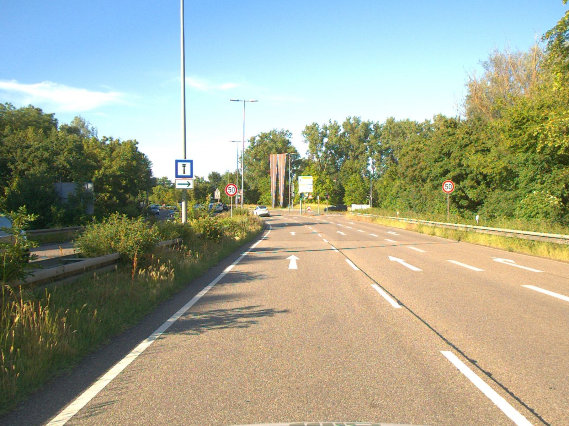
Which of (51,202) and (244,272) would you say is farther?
(51,202)

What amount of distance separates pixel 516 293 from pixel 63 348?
27.5ft

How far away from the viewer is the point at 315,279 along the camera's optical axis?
1296 cm

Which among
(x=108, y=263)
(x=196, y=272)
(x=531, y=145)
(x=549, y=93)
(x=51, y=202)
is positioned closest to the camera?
(x=108, y=263)

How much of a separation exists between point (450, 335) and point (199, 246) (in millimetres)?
11392

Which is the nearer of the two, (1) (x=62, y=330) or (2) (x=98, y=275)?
(1) (x=62, y=330)

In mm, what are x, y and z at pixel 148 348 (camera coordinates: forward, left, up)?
(6441, 1506, -1434)

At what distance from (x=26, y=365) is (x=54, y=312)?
137 cm

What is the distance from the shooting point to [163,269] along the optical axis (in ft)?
36.1

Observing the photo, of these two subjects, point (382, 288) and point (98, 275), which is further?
point (382, 288)

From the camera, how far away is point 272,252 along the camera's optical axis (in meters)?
20.9

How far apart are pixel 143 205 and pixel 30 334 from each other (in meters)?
70.1

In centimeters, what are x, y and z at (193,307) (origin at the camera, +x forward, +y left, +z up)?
(925, 145, -144)

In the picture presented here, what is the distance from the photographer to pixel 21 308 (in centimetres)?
619

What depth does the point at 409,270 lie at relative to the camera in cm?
1497

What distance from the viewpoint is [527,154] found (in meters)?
30.7

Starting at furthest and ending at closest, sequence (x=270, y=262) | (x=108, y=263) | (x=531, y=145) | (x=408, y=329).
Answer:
(x=531, y=145) > (x=270, y=262) > (x=108, y=263) > (x=408, y=329)

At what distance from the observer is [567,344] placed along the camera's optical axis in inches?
264

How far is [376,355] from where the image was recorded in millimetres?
6272

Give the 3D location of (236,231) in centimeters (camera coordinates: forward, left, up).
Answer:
(2882, 240, -90)

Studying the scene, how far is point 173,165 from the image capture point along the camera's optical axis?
18.9 m

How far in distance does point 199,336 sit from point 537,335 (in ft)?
14.0

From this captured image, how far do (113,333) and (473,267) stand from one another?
11.5 meters
